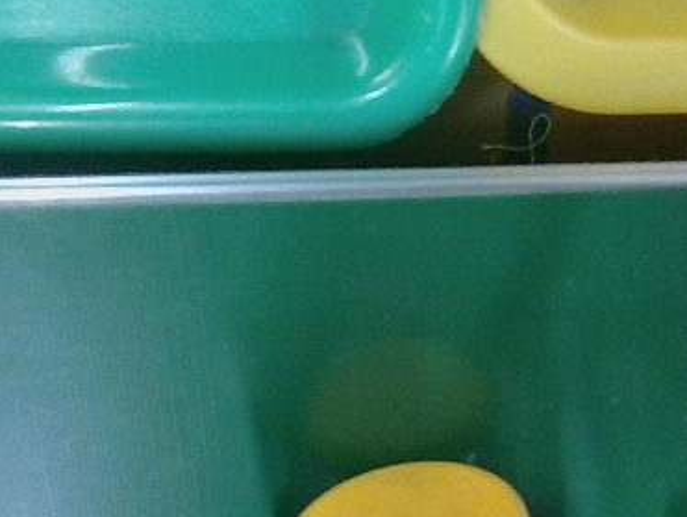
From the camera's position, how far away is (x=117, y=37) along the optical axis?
0.197 metres

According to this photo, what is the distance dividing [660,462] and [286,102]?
0.323 ft

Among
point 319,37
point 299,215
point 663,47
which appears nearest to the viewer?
point 299,215

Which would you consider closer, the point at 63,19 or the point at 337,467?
the point at 337,467

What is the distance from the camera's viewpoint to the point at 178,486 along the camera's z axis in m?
0.153

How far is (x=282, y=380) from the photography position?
148 mm

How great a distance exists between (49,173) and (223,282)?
0.062m

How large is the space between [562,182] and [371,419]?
0.052 metres

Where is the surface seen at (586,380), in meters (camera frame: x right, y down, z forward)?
(0.042, 0.021, 0.146)

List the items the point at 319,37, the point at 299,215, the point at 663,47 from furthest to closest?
the point at 319,37 > the point at 663,47 > the point at 299,215

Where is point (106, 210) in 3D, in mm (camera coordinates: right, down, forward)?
(-38, -8, 142)

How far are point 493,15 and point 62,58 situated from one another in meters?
0.093

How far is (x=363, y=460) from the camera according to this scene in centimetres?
15.0

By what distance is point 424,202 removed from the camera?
0.459 ft

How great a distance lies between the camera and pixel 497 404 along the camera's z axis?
147 millimetres

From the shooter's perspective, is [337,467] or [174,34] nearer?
[337,467]

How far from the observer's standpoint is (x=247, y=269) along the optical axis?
14.4 cm

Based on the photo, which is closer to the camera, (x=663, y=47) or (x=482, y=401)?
(x=482, y=401)

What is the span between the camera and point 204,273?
0.144 m

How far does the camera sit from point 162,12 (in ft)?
0.639

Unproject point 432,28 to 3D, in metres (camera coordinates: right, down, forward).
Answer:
(0.017, -0.044, 0.169)

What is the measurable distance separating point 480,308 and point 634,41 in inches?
2.66

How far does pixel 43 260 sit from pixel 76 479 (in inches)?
1.56
